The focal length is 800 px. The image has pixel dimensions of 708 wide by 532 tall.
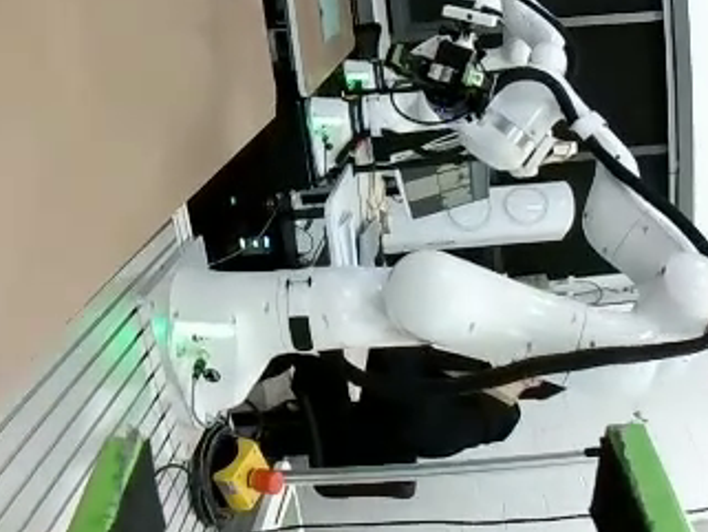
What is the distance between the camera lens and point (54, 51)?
1.600 feet

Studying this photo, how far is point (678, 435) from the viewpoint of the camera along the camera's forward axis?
3.749m

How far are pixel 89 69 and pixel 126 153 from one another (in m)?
0.084

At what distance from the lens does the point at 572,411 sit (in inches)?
163.38

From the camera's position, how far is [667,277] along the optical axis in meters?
0.938

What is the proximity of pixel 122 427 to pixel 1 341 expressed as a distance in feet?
1.611

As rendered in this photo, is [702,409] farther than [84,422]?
Yes

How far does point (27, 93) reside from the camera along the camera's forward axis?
1.483 ft

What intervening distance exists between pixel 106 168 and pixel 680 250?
73.3cm

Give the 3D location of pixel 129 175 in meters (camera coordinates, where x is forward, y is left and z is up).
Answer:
(0.599, 0.174, 0.069)

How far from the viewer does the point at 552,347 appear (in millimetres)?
927

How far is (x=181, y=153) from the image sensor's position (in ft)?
2.376

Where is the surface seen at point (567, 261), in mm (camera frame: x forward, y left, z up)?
(5129, -1404, 22)

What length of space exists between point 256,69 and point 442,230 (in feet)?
10.268

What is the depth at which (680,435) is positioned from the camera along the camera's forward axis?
147.47 inches

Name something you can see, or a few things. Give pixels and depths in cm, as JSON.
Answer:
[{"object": "table", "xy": [9, 14], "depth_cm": 42.8}]

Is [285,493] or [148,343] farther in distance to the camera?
[285,493]
